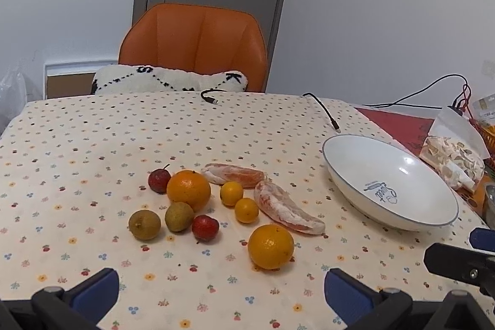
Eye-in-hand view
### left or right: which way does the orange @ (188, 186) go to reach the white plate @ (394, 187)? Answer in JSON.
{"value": "right"}

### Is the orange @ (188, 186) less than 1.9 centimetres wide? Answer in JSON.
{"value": false}

